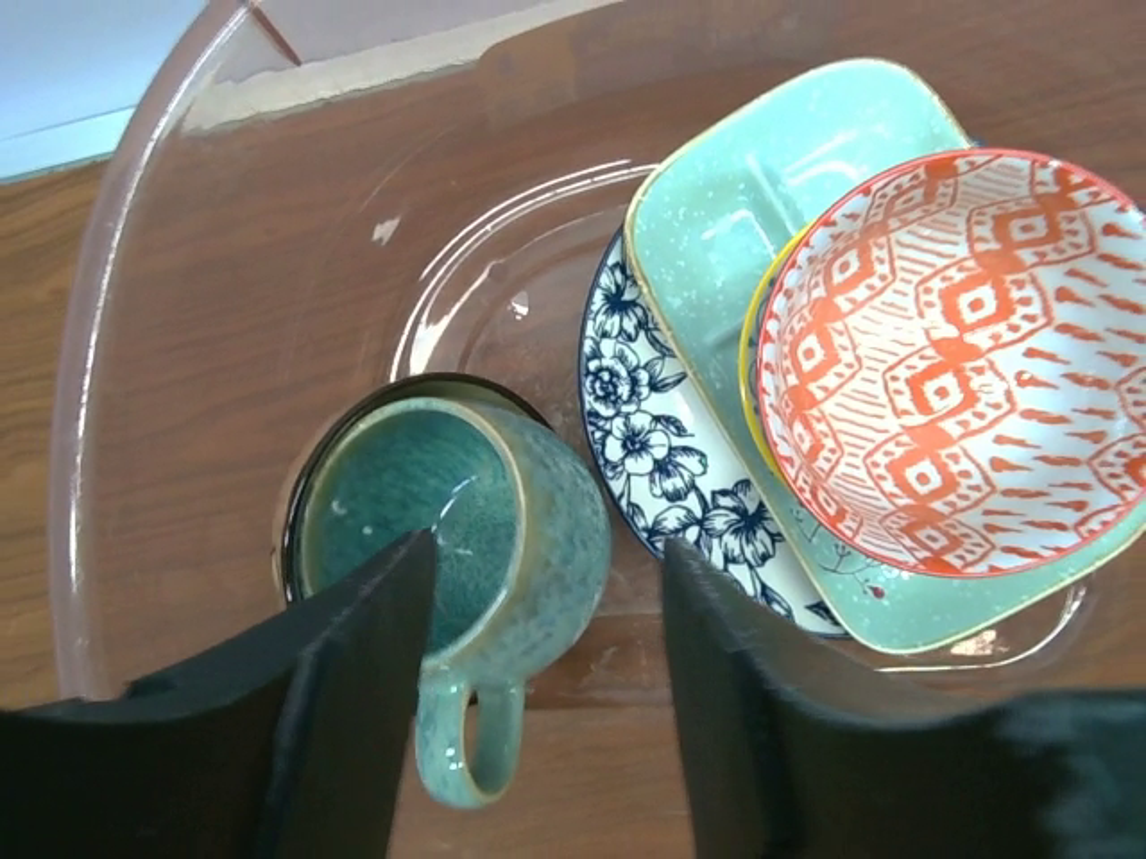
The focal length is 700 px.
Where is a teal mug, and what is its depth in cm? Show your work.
Location: (455, 527)
Edges: (346, 412), (537, 671)
Apparent span = sqrt((537 - 346)^2 + (671 - 412)^2) = 322 px
Real span ≈ 11.5 cm
Depth = focal length * real span / apparent span = 700 * 11.5 / 322 = 25.0 cm
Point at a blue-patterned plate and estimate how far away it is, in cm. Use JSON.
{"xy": [641, 430], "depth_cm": 29.6}
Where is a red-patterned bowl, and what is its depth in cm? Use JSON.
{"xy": [949, 358], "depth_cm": 23.6}
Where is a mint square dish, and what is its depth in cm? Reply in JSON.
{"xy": [752, 197], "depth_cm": 28.4}
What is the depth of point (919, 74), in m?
0.35
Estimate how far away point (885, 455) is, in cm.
23.5
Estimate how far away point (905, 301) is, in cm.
23.4
